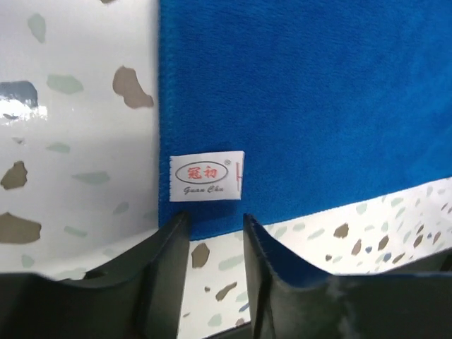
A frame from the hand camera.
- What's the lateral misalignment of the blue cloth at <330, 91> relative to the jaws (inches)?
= right 2.5
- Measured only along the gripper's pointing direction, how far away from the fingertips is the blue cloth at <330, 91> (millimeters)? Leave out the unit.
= 56
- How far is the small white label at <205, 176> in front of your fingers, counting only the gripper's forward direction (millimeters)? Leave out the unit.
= 14
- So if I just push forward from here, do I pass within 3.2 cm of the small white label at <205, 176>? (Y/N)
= Y
